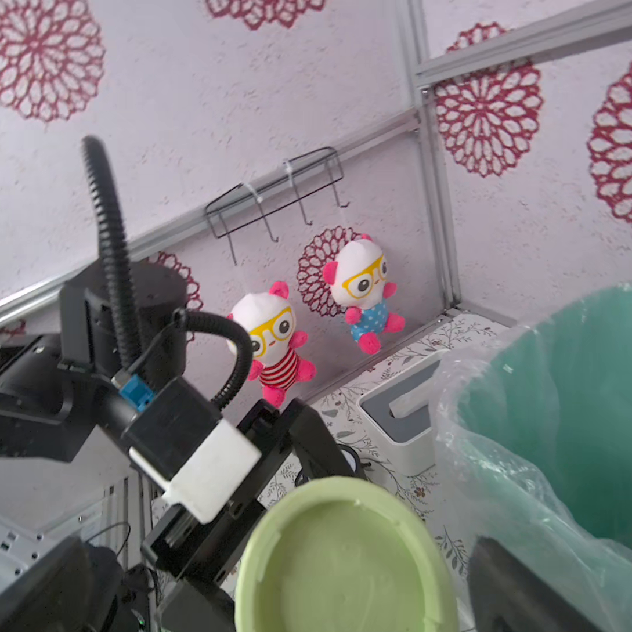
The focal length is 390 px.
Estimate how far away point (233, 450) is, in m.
0.143
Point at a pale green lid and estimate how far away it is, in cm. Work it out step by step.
Location: (344, 596)
Endpoints: (237, 586), (451, 586)
Span in pixels = 451 - 237 = 214 px
Physical span ≈ 7.2 cm
Distance from the camera = focal length * physical span / span in pixels = 390 * 7.2 / 214 = 13.1 cm
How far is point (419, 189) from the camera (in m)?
0.776
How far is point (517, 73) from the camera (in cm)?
54.8
